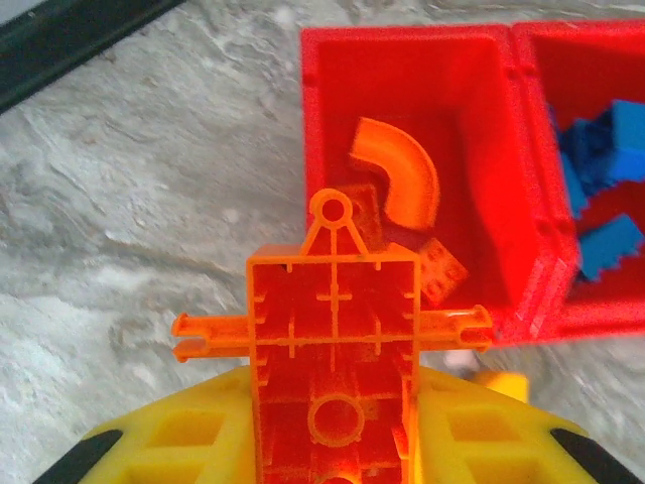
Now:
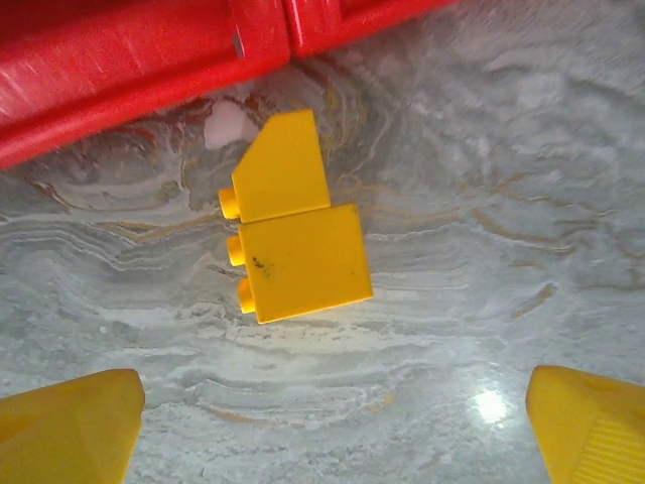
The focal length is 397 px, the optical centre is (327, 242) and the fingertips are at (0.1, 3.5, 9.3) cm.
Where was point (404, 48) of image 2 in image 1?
[576, 342]
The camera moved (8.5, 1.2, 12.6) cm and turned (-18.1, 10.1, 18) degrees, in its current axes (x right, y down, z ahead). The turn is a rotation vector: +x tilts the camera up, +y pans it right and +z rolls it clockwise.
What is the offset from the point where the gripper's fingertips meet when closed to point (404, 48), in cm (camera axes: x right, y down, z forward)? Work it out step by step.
Match in image 1: (576, 342)
Lens distortion: small
Corrected for the turn = (576, 342) rotated by (18.1, -10.1, -18) degrees = (486, 149)
Parallax in y = 149 - 48 = 101 px
Pixels from centre = 149 - 242 = -93 px
Depth = (focal length * move down - pixels from centre * move ahead) / parallax = (397 * 1.2 - (-93) * 12.6) / 101 = (476.4 - (-1171.8)) / 101 = 1648.2 / 101 = 16.3 cm
Right of the camera = (x - centre x) * depth / focal length = (404 - 327) * 16.3 / 397 = 3.2 cm
Down from the camera = (y - centre y) * depth / focal length = (48 - 242) * 16.3 / 397 = -8.0 cm
Offset = (right, down, depth) - fingertips = (3.2, -8.0, 16.3) - (0.1, 3.5, 9.3) = (3.1, -11.5, 7.0) cm
Between the fingers? no
